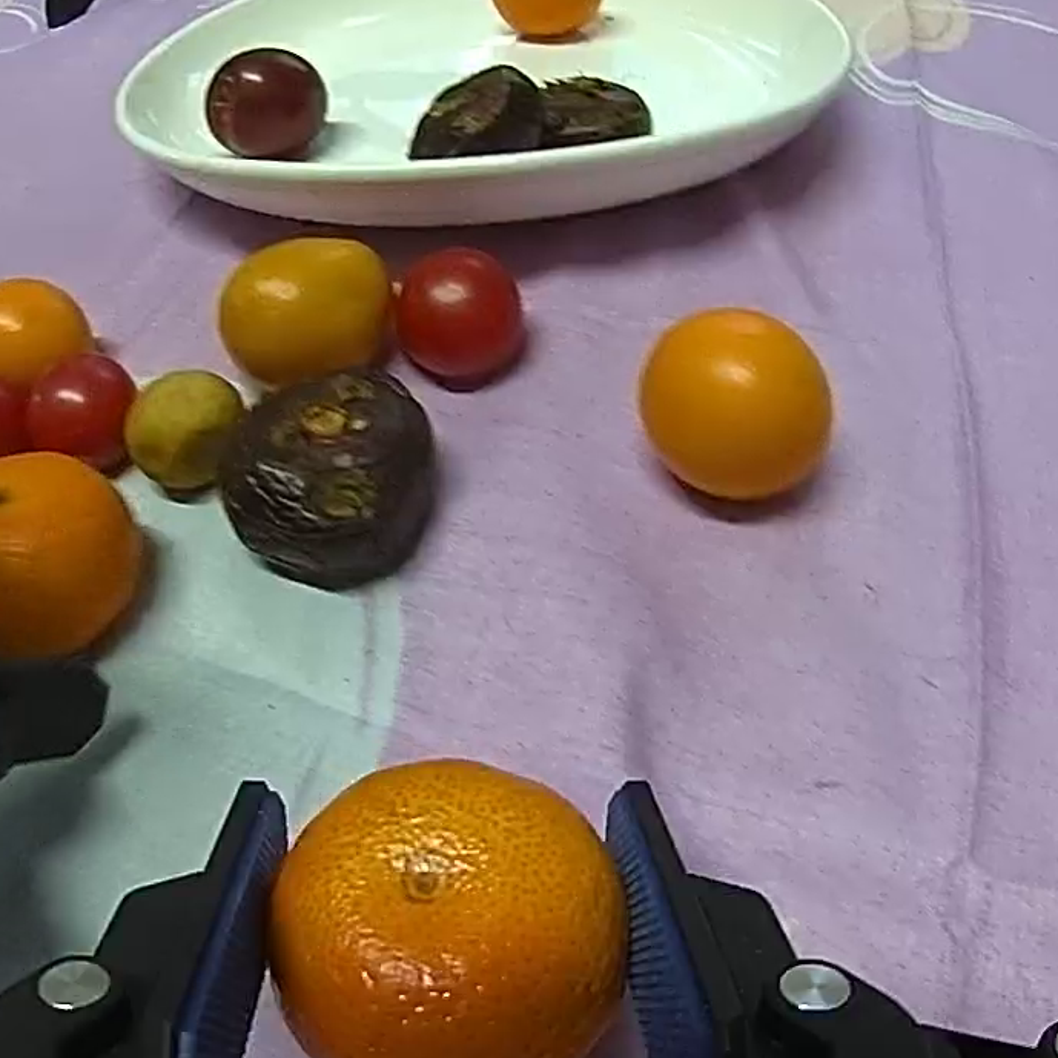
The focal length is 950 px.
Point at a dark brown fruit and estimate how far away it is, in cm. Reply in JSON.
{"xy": [327, 473], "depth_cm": 17.3}
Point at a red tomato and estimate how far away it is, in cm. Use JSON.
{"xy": [455, 321], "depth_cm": 20.6}
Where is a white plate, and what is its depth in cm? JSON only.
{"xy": [728, 51], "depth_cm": 31.5}
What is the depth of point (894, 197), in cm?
24.7
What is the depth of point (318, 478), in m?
0.173
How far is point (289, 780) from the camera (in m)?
0.158
